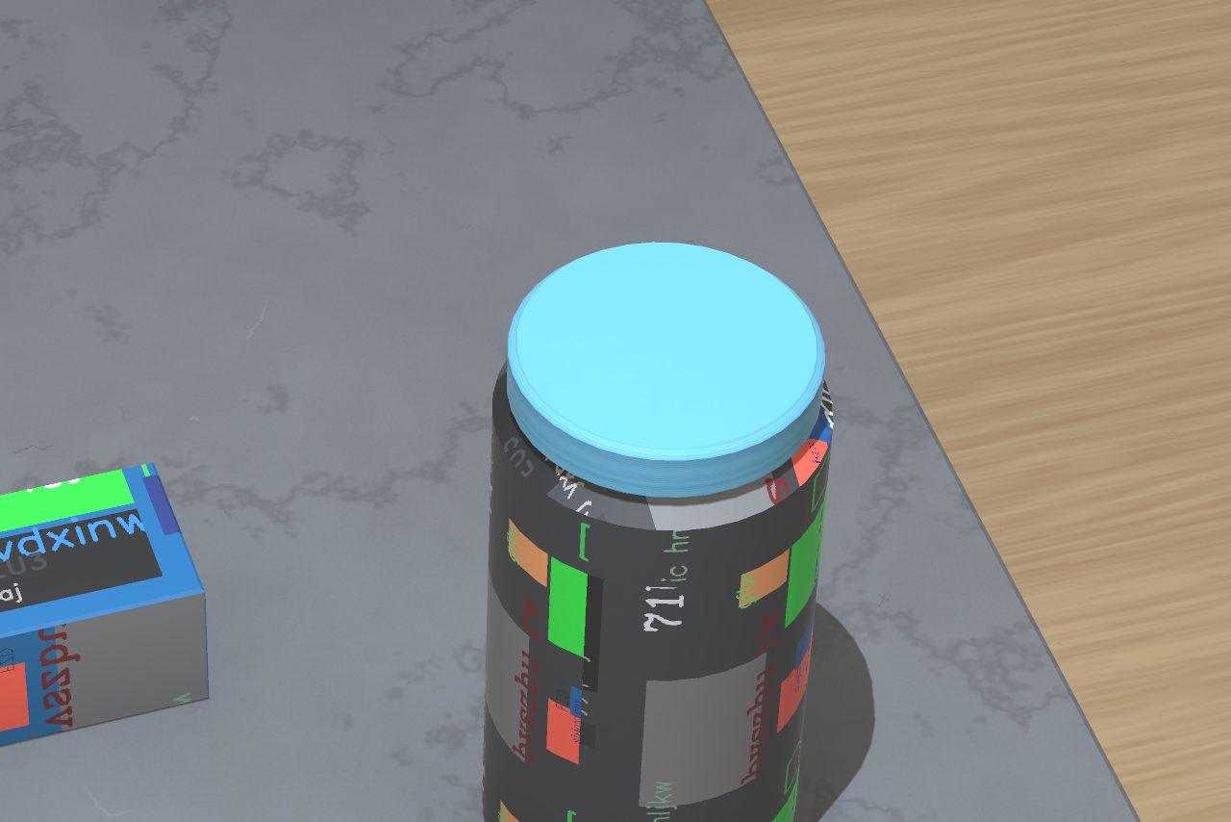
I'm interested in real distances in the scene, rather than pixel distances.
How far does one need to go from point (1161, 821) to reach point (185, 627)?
119.1cm

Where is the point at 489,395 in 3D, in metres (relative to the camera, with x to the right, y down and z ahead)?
(-0.033, -0.004, 1.191)

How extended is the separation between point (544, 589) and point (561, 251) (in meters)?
0.250

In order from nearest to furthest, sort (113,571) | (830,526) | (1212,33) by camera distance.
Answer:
1. (113,571)
2. (830,526)
3. (1212,33)

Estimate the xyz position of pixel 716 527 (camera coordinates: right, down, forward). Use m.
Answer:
(0.022, 0.025, 0.972)

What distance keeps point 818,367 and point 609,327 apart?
0.152 ft

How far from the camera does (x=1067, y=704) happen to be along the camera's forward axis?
44.08 inches

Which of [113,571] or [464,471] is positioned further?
[464,471]

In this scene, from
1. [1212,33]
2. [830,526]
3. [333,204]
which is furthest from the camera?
[1212,33]

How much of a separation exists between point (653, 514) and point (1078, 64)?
1.693 meters

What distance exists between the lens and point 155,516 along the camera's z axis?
3.610 feet

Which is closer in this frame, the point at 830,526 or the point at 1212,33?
the point at 830,526

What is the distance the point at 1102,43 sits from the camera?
104.05 inches

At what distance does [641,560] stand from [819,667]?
0.519ft

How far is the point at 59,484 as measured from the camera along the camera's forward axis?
1.107m

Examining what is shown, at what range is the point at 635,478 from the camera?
96.5cm

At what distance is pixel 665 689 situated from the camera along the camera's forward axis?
1.005 metres

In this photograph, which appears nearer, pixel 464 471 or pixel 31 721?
pixel 31 721

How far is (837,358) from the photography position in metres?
1.206

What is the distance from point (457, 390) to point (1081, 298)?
1326mm

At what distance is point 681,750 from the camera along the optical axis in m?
1.020

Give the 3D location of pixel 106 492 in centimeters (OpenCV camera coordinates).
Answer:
(-12.4, 2.0, 110.5)

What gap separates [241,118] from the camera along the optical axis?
1268 mm
